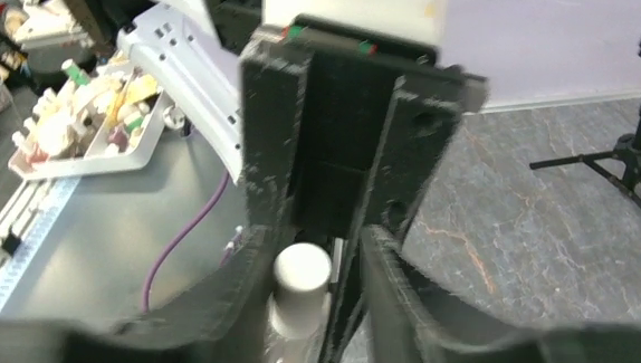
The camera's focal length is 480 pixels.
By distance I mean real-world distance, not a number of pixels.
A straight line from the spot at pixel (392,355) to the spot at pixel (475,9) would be 682 millimetres long.
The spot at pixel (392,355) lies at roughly 74 millimetres from the camera.
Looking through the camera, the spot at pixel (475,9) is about 667 millimetres away.
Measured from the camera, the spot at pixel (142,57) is 452 millimetres away.
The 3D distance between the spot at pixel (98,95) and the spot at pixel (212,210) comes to 344 millimetres.
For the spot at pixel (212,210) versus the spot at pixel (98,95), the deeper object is the spot at pixel (98,95).
